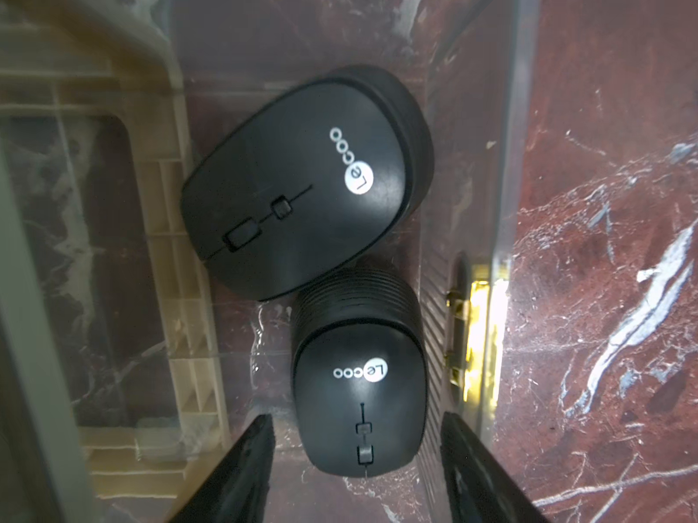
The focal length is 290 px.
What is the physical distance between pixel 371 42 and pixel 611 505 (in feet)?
0.915

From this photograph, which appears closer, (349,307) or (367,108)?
(367,108)

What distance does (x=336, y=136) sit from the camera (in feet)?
0.303

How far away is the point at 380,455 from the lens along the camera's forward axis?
128mm

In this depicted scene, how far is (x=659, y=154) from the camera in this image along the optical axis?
0.426 ft

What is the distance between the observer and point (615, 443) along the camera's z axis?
0.543 ft

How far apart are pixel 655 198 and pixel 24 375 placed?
231mm

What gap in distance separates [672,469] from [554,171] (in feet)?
0.604

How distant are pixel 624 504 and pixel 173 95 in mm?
327

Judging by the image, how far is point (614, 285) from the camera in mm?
145

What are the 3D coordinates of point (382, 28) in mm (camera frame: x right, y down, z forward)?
(15, -93, 124)

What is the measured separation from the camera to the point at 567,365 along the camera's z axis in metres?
0.156

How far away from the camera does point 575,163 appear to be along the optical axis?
133 mm

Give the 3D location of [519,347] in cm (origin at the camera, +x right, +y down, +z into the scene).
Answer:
(9.1, 4.3, 15.5)

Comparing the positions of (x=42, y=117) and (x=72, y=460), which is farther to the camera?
(x=42, y=117)

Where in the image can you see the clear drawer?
[501, 181]

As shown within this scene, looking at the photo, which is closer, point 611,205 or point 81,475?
point 81,475

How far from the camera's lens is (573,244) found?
141mm
